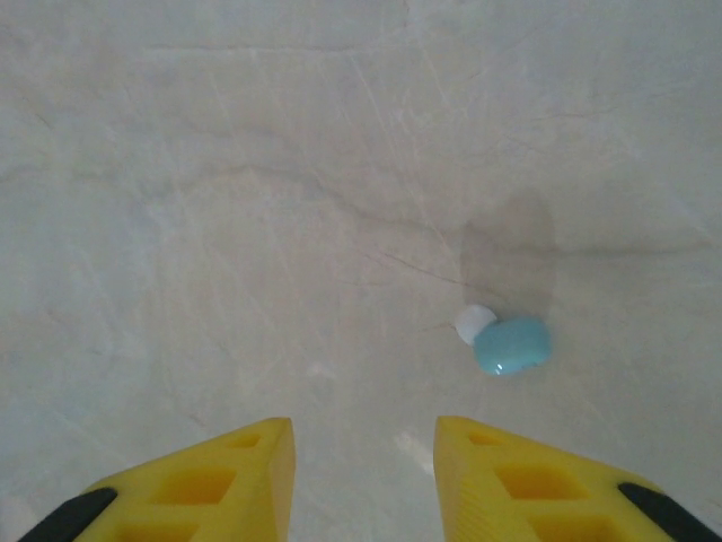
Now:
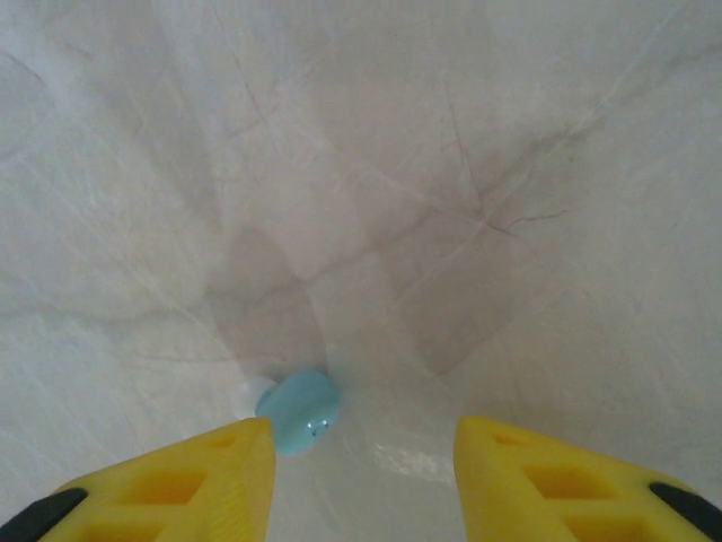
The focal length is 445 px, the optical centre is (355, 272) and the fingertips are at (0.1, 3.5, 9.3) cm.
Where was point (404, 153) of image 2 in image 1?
[707, 190]
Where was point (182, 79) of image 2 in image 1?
[537, 52]
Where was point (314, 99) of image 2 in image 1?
[650, 117]
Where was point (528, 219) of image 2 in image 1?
out of view
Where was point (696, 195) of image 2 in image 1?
out of view
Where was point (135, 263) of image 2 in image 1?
[413, 178]
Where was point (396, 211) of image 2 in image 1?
[673, 231]
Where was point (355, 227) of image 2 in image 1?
[629, 229]
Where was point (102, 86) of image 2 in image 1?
[459, 28]
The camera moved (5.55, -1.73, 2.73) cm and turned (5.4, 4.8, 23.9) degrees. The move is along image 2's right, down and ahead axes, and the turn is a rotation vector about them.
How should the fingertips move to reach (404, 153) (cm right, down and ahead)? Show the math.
Same point in image 1: (707, 190)
Lens distortion: small
Without the rotation = (707, 190) rotated by (-5.4, -4.8, -23.9) degrees = (594, 118)
Disparity in x = 594 - 404 = 190 px
Pixels from centre = 594 - 355 = 239 px
Depth = (focal length * move right - pixels from centre * move ahead) / disparity = (445 * 5.55 - 239 * 2.73) / 190 = (2469.75 - 652.47) / 190 = 1817.28 / 190 = 9.6 cm
Right of the camera = (x - centre x) * depth / focal length = (404 - 355) * 9.6 / 445 = 1.1 cm
Down from the camera = (y - centre y) * depth / focal length = (153 - 272) * 9.6 / 445 = -2.6 cm
From the fingertips = (right, down, depth) - fingertips = (1.1, -2.6, 9.6) - (0.1, 3.5, 9.3) = (1.0, -6.1, 0.3) cm
Would the fingertips close on that exact spot? no
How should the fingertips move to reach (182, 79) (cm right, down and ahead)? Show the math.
Same point in image 1: (537, 52)
Lens distortion: small
Without the rotation = (537, 52) rotated by (-5.4, -4.8, -23.9) degrees = (400, 62)
Disparity in x = 400 - 182 = 218 px
Pixels from centre = 400 - 355 = 45 px
Depth = (focal length * move right - pixels from centre * move ahead) / disparity = (445 * 5.55 - 45 * 2.73) / 218 = (2469.75 - 122.85) / 218 = 2346.9 / 218 = 10.8 cm
Right of the camera = (x - centre x) * depth / focal length = (182 - 355) * 10.8 / 445 = -4.2 cm
Down from the camera = (y - centre y) * depth / focal length = (79 - 272) * 10.8 / 445 = -4.7 cm
From the fingertips = (right, down, depth) - fingertips = (-4.2, -4.7, 10.8) - (0.1, 3.5, 9.3) = (-4.3, -8.2, 1.5) cm
Would the fingertips close on that exact spot? no
